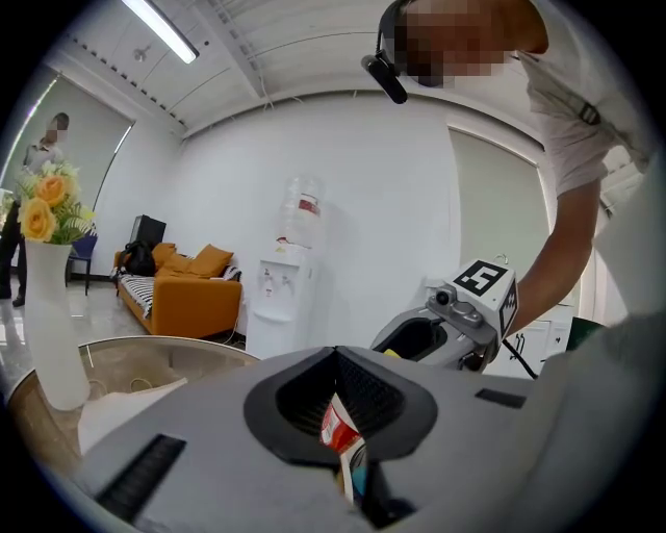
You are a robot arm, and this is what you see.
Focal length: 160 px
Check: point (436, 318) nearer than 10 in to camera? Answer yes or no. yes
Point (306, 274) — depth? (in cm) About 86.4 cm.
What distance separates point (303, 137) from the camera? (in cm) Close to 129.1 cm.
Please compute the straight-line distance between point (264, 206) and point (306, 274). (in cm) It's about 83.1 cm.
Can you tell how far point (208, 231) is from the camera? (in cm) It's 138.2 cm away.
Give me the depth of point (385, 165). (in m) 1.110 m, roughly.
